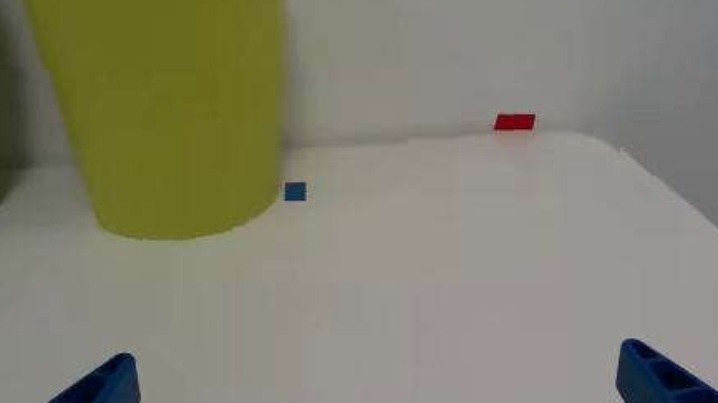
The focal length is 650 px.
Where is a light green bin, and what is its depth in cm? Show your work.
Pixel: (161, 82)
Opposite edges: (51, 83), (285, 76)
Span in pixels = √((285 - 51)² + (83 - 76)²) = 234 px
Physical span ≈ 17.3 cm
Distance from the camera = focal length · physical span / span in pixels = 650 · 17.3 / 234 = 48.1 cm
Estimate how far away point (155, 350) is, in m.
0.39
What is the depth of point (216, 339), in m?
0.40
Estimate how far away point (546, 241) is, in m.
0.50
